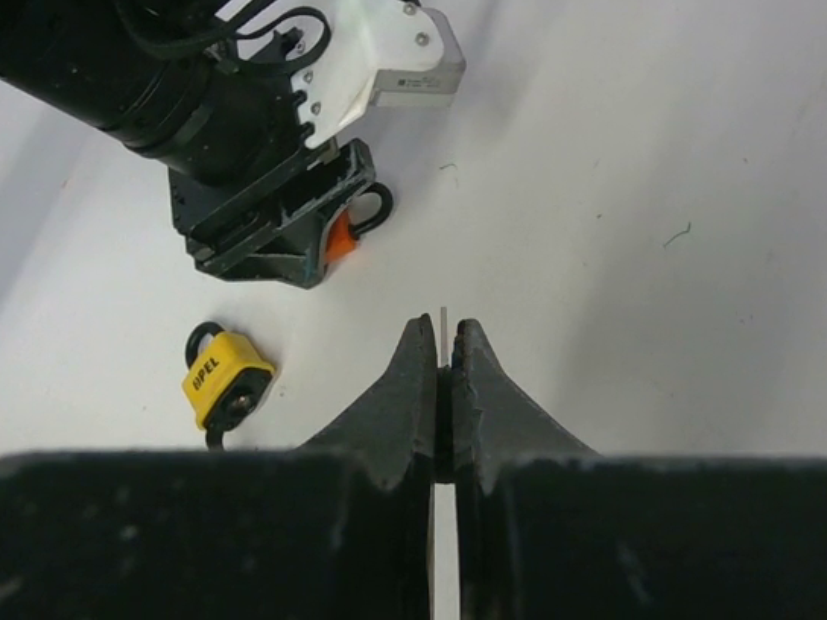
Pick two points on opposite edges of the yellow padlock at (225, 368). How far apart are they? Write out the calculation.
Physical size ≈ 4.7 cm
Endpoints: (191, 404), (251, 342)
Apparent size = √((251 - 191)² + (404 - 342)²) = 86 px
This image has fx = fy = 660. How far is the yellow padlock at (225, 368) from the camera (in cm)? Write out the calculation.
Distance = focal length × physical size / apparent size = 660 × 4.7 / 86 = 36.1 cm
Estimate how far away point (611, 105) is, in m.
0.355
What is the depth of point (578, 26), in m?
0.379
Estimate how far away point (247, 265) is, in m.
0.337
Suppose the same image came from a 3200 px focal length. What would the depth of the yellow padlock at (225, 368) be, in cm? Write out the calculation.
Distance = focal length × physical size / apparent size = 3200 × 4.7 / 86 = 174.9 cm
